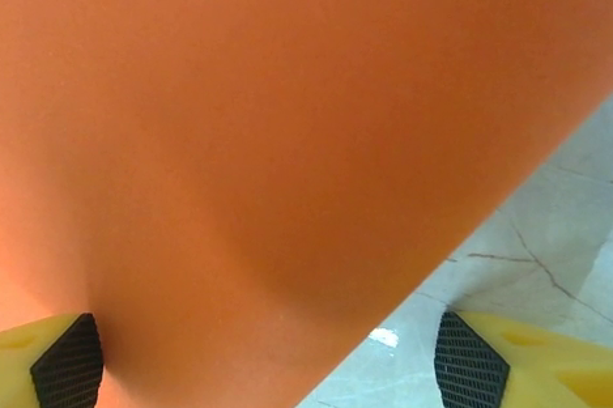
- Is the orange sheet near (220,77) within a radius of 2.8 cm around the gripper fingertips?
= no
